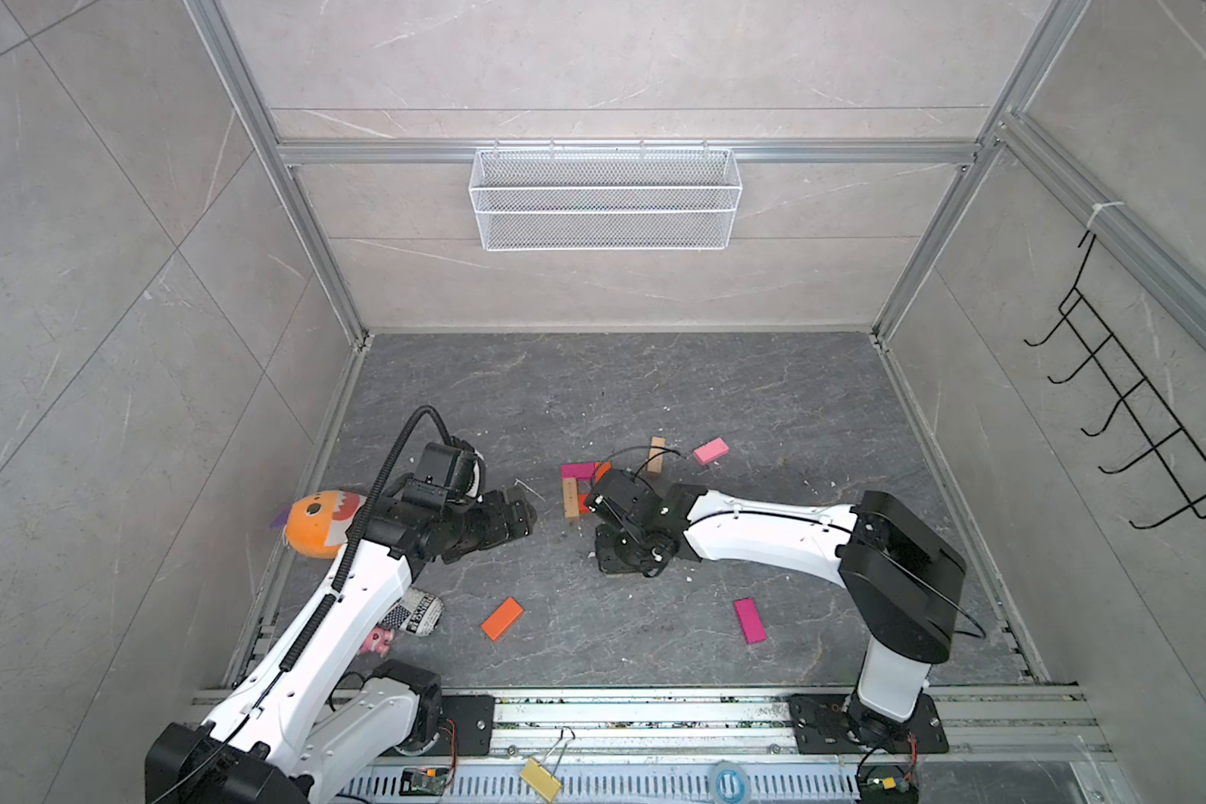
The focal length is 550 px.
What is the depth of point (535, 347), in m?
1.207
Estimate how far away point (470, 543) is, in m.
0.681
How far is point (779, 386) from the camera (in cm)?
113.7
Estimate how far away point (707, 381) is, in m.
1.145
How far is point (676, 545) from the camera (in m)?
0.629
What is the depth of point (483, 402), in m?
1.112
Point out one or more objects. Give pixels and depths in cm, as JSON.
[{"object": "orange block", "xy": [509, 610], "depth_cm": 84.0}, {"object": "magenta block", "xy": [754, 632], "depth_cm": 83.0}]
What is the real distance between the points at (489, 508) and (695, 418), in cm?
50.9
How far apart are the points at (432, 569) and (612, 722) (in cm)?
35.6
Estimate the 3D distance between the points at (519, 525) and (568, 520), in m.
0.235
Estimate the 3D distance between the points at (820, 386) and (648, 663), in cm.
64.7
